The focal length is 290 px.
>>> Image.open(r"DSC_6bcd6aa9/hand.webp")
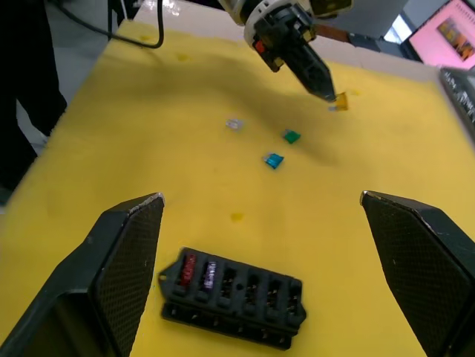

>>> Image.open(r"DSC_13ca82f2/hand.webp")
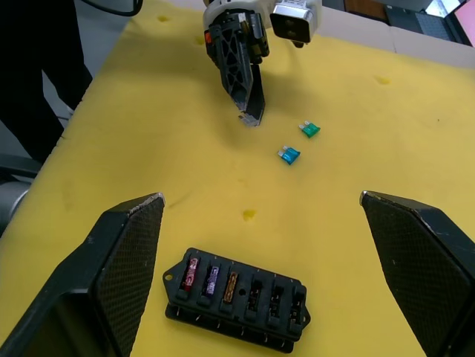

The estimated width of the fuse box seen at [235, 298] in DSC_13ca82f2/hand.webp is 4.7 cm.
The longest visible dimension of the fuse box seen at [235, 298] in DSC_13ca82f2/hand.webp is 10.9 cm.
